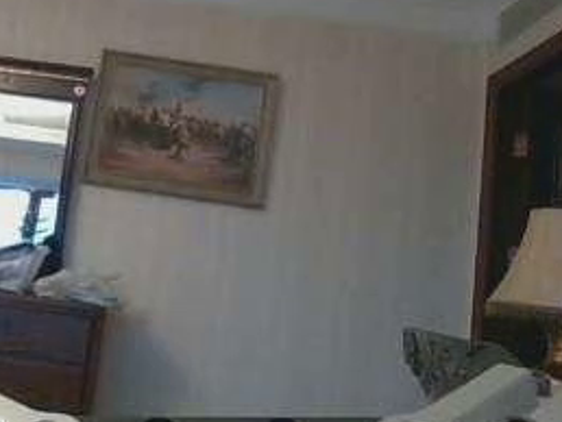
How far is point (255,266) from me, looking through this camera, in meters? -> The camera is 3.789 m from point (255,266).
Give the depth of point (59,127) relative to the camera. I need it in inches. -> 144.6 in, roughly.
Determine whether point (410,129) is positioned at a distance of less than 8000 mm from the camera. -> Yes.
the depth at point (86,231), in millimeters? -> Point (86,231) sits about 3677 mm away.
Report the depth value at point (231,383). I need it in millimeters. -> Roughly 3716 mm.
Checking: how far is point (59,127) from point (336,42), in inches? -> I get 52.1 in.
